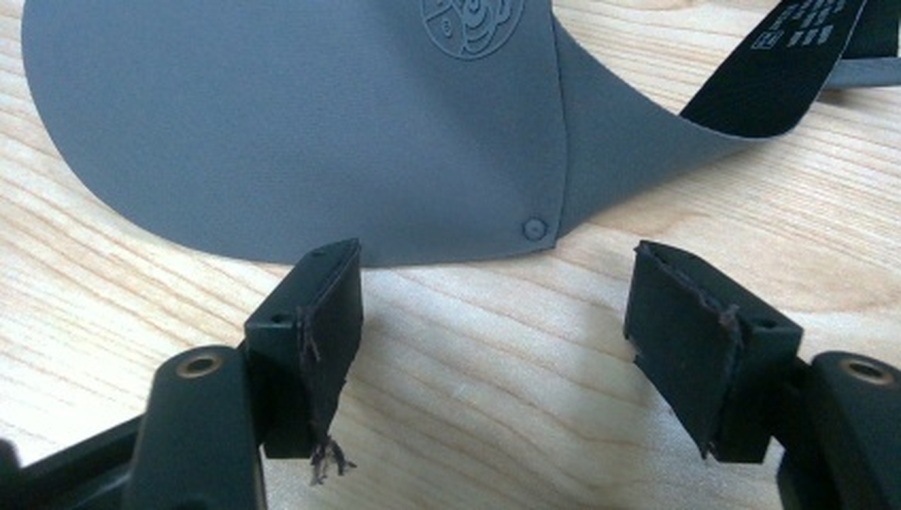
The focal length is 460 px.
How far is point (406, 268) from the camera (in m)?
0.117
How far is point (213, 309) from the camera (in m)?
0.112
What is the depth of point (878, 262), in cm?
11.6
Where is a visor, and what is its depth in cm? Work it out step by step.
Pixel: (319, 128)
Opposite edges: (52, 132), (785, 132)
Span in the image = 785 − 52 = 733 px
Physical span ≈ 19.0 cm
Depth = focal length × physical span ÷ span in the image = 460 × 19.0 ÷ 733 = 11.9 cm
